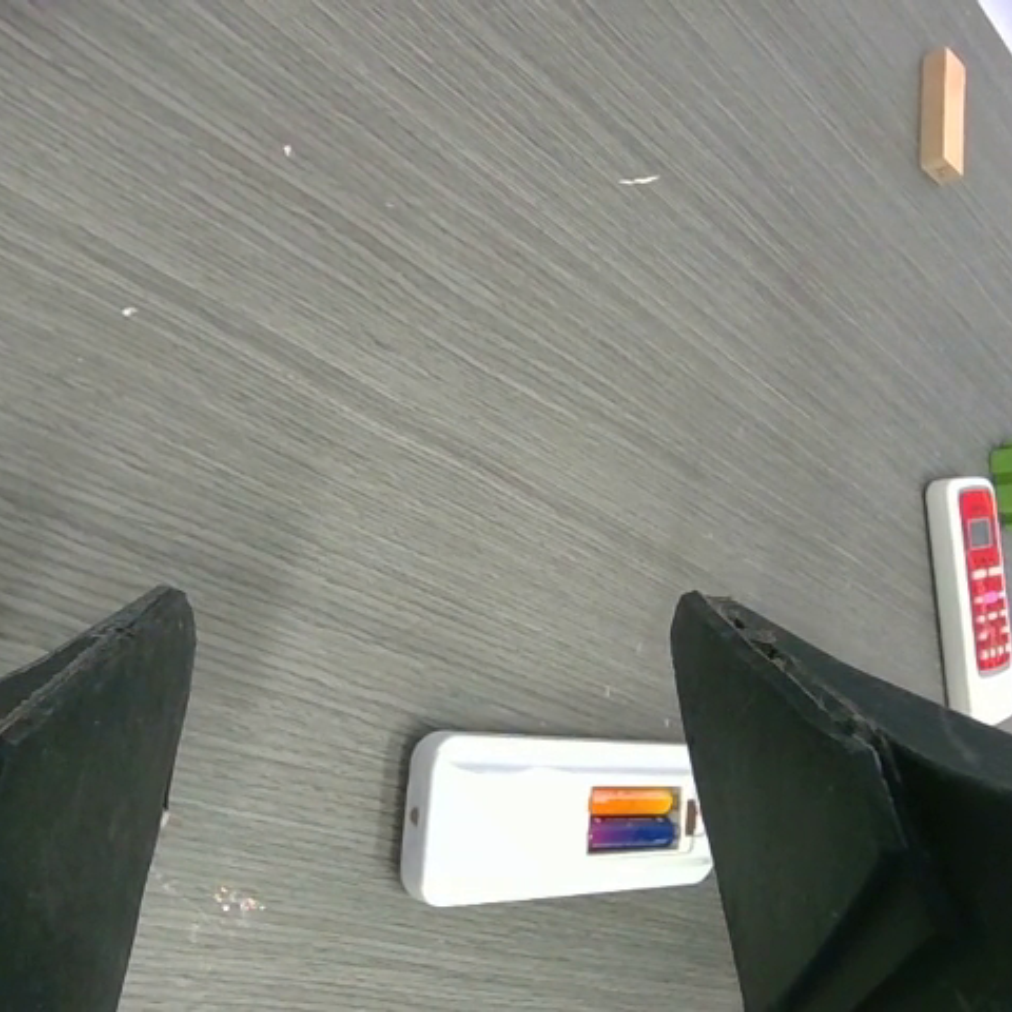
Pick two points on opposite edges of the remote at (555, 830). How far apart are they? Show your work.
Actual span ~ 4.8 cm
Edge pixels: (555, 736), (555, 897)
Span in pixels = 897 - 736 = 161 px
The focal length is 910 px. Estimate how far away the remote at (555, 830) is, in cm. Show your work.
Depth = focal length * actual span / span in pixels = 910 * 4.8 / 161 = 27.1 cm
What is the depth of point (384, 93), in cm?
29.3
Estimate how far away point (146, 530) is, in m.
0.234
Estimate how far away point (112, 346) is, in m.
0.232
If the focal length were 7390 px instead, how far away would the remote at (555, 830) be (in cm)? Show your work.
Depth = focal length * actual span / span in pixels = 7390 * 4.8 / 161 = 220.3 cm
